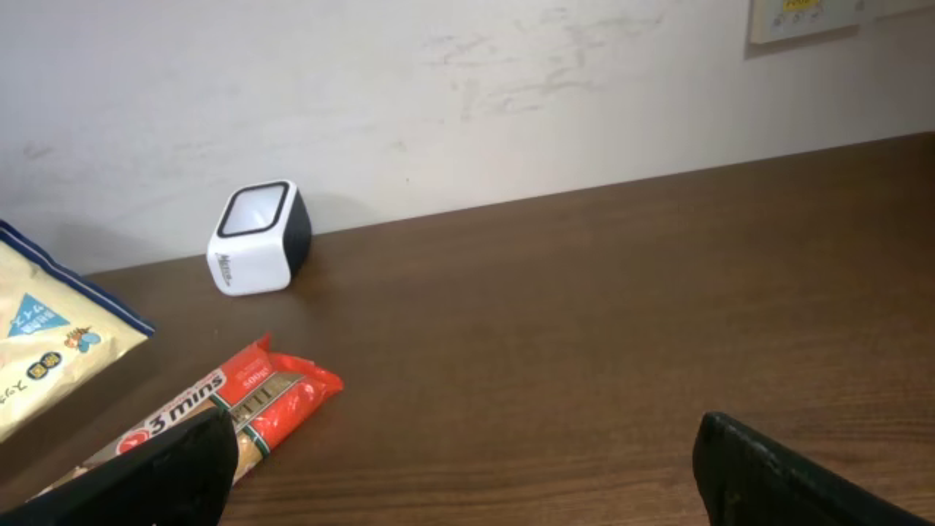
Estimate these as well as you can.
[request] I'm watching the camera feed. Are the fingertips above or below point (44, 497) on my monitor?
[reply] above
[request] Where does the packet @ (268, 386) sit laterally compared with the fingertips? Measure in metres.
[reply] 0.138 to the left
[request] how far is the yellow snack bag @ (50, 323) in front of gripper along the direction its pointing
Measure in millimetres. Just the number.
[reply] 223
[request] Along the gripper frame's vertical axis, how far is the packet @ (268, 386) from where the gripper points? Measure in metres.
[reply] 0.146 down
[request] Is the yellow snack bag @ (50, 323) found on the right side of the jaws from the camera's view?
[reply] no
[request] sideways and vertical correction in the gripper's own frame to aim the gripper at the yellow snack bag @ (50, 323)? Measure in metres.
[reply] 0.307 to the left, then 0.115 down
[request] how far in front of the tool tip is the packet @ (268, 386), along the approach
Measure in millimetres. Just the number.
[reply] 192
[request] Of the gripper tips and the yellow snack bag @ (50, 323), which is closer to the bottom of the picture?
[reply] the gripper tips
